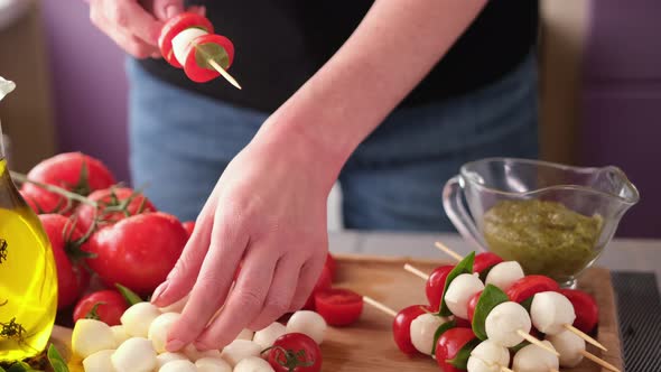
the white mozzarella ball at [506, 324] z-depth = 908 mm.
est. distance the glass gravy boat at [539, 212] to the white mozzarella ball at [506, 324] = 156 mm.
the skewer stick at [537, 342] camera depth = 896 mm.
the tomato on the vine at [102, 307] longest visible dimension = 39 mm.
the skewer stick at [537, 342] / the red cherry tomato at [178, 28] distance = 315 mm.
the glass gravy boat at [539, 212] estimated length = 133 mm.
